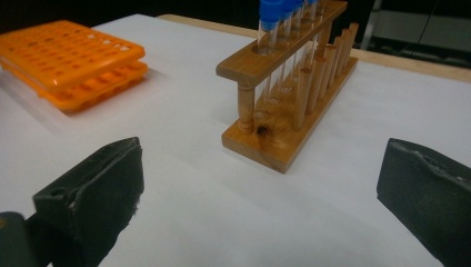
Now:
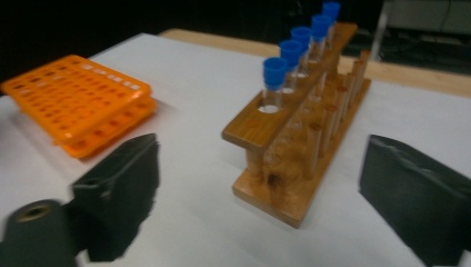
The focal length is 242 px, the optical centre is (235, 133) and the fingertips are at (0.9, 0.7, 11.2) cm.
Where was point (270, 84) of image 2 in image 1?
[266, 20]
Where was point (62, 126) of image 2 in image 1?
[48, 74]
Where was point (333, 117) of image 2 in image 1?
[323, 69]
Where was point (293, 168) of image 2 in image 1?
[282, 122]
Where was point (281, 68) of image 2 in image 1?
[278, 1]
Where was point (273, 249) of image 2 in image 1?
[260, 190]
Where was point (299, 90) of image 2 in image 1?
[292, 41]
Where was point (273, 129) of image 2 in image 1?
[267, 66]
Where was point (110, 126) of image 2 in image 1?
[99, 83]
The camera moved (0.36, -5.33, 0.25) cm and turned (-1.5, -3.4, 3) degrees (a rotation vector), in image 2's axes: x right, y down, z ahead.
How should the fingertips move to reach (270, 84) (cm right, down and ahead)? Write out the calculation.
Same point in image 1: (266, 20)
Lens distortion: small
Corrected for the turn = (266, 20) rotated by (1.5, 3.4, -3) degrees = (275, 9)
Shift in y = 9 - 84 = -75 px
Pixels from centre = 9 - 133 = -124 px
Depth = (focal length × move down - pixels from centre × move ahead) / shift = (242 × (-5.33) - (-124) × 0.25) / (-75) = (-1289.86 - (-31)) / (-75) = -1258.86 / (-75) = 16.8 cm
Right of the camera = (x - centre x) × depth / focal length = (270 - 235) × 16.8 / 242 = 2.4 cm
Down from the camera = (y - centre y) × depth / focal length = (84 - 133) × 16.8 / 242 = -3.4 cm
From the fingertips = (right, down, depth) - fingertips = (2.4, -3.4, 16.8) - (0.9, 0.7, 11.2) = (1.5, -4.1, 5.6) cm
Between the fingers? no
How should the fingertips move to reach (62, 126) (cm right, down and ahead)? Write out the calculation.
Same point in image 1: (48, 74)
Lens distortion: small
Corrected for the turn = (48, 74) rotated by (1.5, 3.4, -3) degrees = (66, 79)
Shift in y = 79 - 126 = -47 px
Pixels from centre = 79 - 133 = -54 px
Depth = (focal length × move down - pixels from centre × move ahead) / shift = (242 × (-5.33) - (-54) × 0.25) / (-47) = (-1289.86 - (-13.5)) / (-47) = -1276.36 / (-47) = 27.2 cm
Right of the camera ≈ -19.6 cm
Down from the camera ≈ -0.8 cm
From the fingertips = (right, down, depth) - fingertips = (-19.6, -0.8, 27.2) - (0.9, 0.7, 11.2) = (-20.5, -1.5, 16.0) cm
Between the fingers? no
